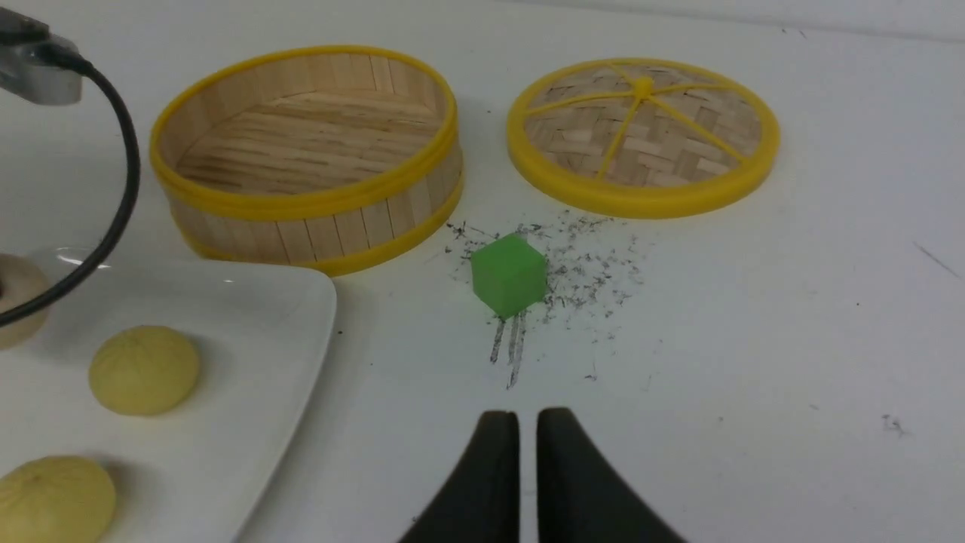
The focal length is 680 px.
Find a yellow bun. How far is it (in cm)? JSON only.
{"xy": [145, 366], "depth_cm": 36.8}
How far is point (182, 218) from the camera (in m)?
0.475
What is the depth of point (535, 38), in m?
0.739
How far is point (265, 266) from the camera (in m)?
0.446
